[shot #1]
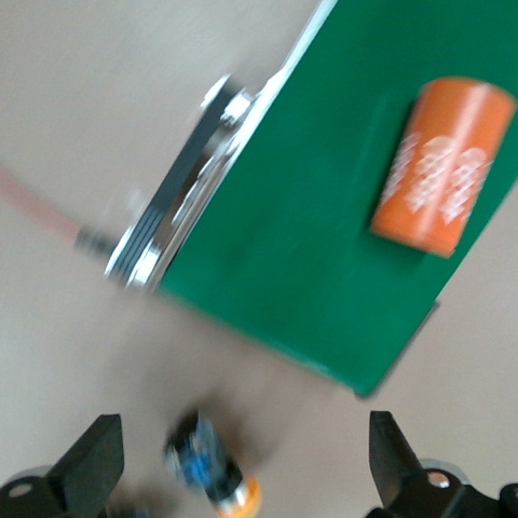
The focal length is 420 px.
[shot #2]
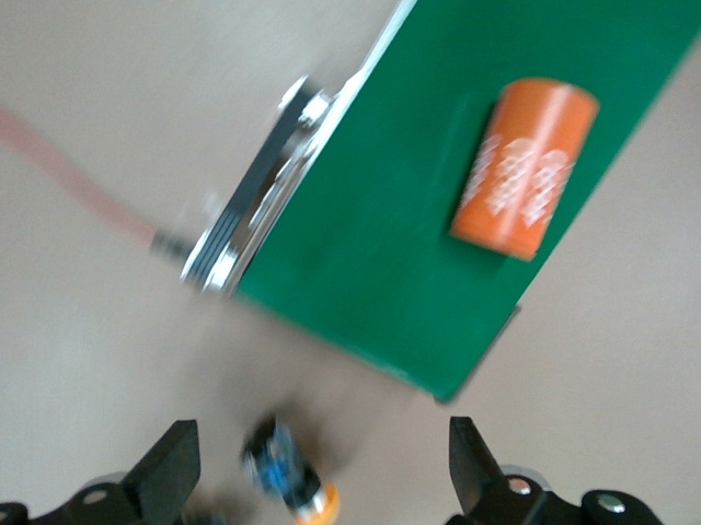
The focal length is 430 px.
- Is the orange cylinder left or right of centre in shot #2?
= right
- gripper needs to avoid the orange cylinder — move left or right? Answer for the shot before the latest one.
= left
